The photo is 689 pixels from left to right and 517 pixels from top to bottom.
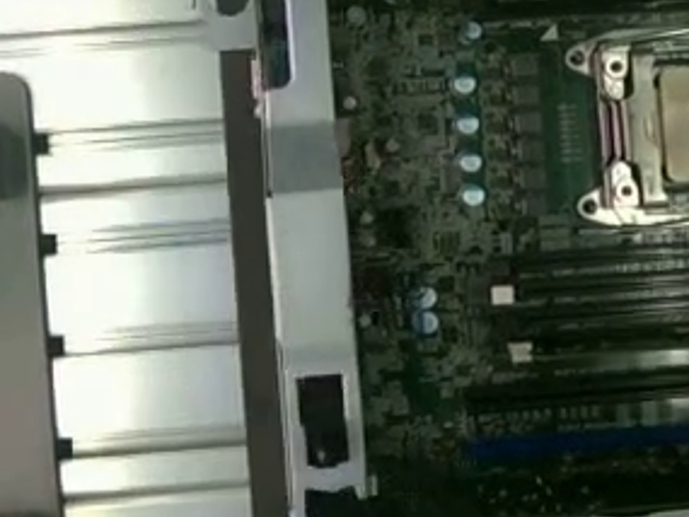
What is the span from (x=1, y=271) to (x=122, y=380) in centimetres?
6.2

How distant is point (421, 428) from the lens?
363 mm

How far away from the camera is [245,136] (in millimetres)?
351

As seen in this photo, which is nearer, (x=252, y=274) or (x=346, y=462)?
(x=346, y=462)

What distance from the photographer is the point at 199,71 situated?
0.369 m

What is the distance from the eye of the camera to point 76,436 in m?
0.374

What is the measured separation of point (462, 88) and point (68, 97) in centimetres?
15.2

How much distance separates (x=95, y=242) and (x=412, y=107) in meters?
0.133

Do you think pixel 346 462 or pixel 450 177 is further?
pixel 450 177

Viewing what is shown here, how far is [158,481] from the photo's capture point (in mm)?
377

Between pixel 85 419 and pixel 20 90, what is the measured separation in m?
0.130

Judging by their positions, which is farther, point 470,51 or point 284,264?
point 470,51

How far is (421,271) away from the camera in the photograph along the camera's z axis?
1.180 ft

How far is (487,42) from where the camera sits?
1.171 ft

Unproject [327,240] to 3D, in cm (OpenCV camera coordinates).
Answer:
(-0.4, -0.4, 20.6)

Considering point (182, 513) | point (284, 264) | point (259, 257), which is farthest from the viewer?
point (182, 513)

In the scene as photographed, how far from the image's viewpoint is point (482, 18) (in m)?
0.356

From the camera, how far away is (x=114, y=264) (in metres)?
0.371

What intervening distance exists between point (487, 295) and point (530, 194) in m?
0.041

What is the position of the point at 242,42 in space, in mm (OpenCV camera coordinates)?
(-24, -50, 219)

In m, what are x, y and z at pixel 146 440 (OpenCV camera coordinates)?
(-0.077, 0.070, 0.375)

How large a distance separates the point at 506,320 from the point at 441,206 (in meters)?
0.048

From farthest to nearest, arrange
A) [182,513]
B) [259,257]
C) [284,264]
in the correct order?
[182,513] → [259,257] → [284,264]
